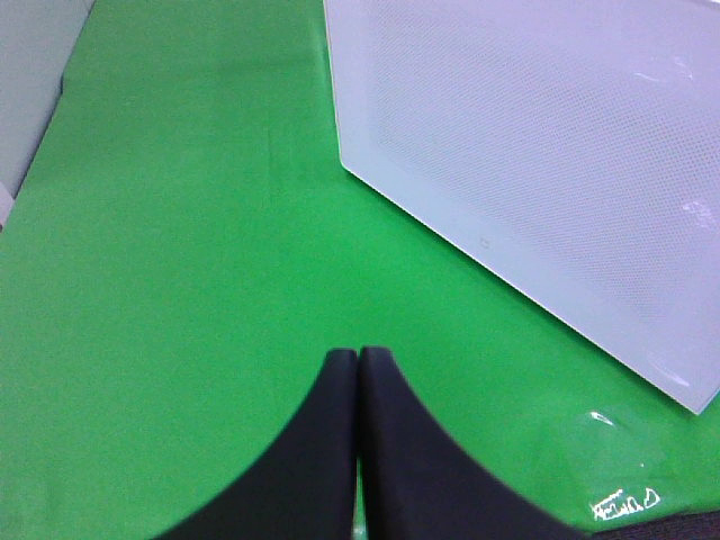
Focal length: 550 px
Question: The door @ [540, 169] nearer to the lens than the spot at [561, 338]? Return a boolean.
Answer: True

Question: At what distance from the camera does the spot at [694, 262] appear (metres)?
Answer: 0.303 m.

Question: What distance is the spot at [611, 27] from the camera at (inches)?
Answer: The depth is 10.5 in.

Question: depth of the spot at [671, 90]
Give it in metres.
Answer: I'd say 0.260 m.

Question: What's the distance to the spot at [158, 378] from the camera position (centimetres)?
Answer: It's roughly 43.1 cm from the lens.

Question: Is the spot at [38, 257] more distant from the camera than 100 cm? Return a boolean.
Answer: False

